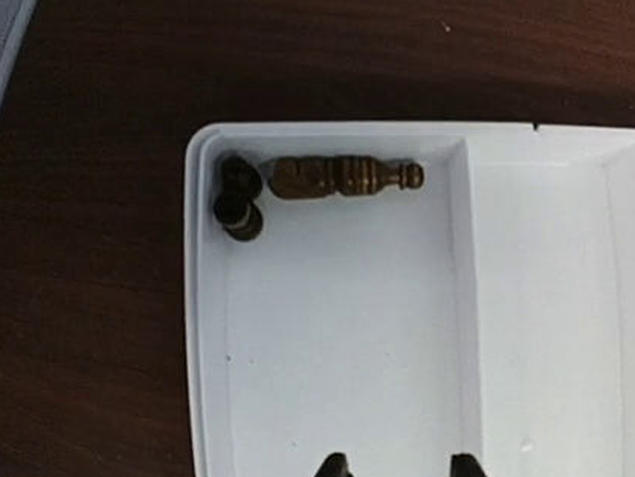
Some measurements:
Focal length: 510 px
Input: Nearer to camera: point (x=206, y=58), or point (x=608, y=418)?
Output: point (x=608, y=418)
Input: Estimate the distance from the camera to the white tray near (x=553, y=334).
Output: 210 mm
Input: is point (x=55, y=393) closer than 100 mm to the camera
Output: no
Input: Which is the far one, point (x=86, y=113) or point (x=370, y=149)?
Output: point (x=86, y=113)
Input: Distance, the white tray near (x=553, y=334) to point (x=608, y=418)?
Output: 51 mm
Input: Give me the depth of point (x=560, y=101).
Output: 230 mm
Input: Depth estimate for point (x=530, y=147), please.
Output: 201 mm
